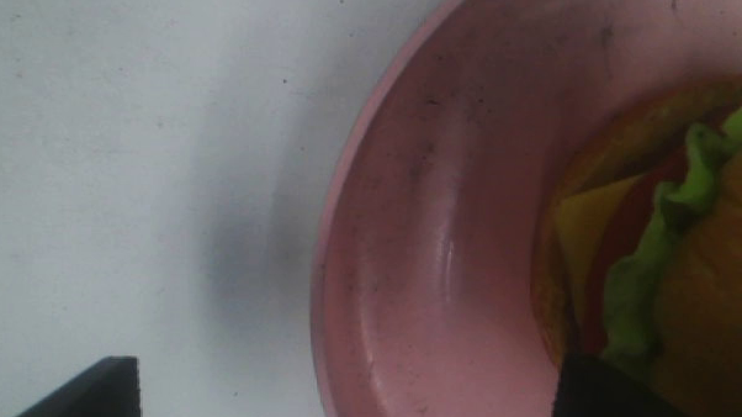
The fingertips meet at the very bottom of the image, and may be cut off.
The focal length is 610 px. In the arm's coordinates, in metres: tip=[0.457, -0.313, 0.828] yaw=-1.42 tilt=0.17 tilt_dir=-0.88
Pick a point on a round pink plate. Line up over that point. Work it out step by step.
Round pink plate: at (423, 313)
Where the gripper would land: (314, 293)
Gap right in the image ≈ 0.034 m
Gap up in the image ≈ -0.009 m
Image right, in the arm's axes = (cos(yaw), sin(yaw)) = (cos(-1.42), sin(-1.42)) = (0.150, -0.989)
Image up, in the arm's axes = (-sin(yaw), cos(yaw)) = (0.989, 0.150)
Move = gap right × image right + gap up × image up = 0.034 × (0.150, -0.989) + (-0.009) × (0.989, 0.150) = (-0.004, -0.035) m
Goal = tip + move = (0.457, -0.313) + (-0.004, -0.035) = (0.453, -0.348) m
Length of the move = √((-0.004)² + (-0.035)²) = 0.035 m
Lined up already (within 0.02 m)? 0.035 ≥ 0.02, so no
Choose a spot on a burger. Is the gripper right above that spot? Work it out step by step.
Burger: at (676, 253)
Where the gripper would land: (314, 293)
Gap right in the image ≈ 0.065 m
Gap up in the image ≈ 0.028 m
Image right, in the arm's axes = (cos(yaw), sin(yaw)) = (cos(-1.42), sin(-1.42)) = (0.150, -0.989)
Image up, in the arm's axes = (-sin(yaw), cos(yaw)) = (0.989, 0.150)
Move = gap right × image right + gap up × image up = 0.065 × (0.150, -0.989) + 0.028 × (0.989, 0.150) = (0.037, -0.060) m
Goal = tip + move = (0.457, -0.313) + (0.037, -0.060) = (0.494, -0.373) m
Length of the move = √(0.037² + (-0.060)²) = 0.070 m
Lined up (within 0.02 m)? 0.070 ≥ 0.02, so no
